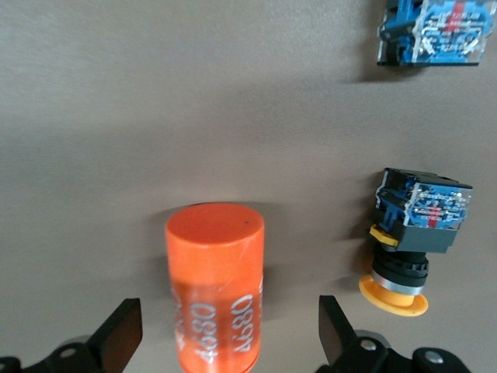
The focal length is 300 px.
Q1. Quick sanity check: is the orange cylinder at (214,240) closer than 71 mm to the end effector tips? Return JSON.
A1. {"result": true}

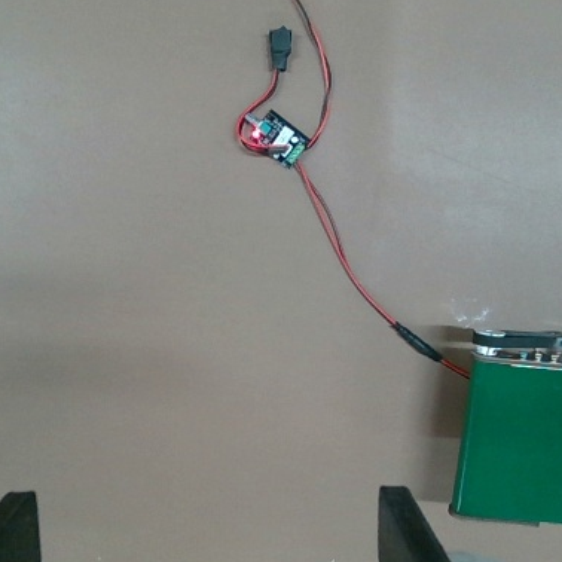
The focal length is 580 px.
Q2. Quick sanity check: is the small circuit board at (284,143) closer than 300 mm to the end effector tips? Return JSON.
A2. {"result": false}

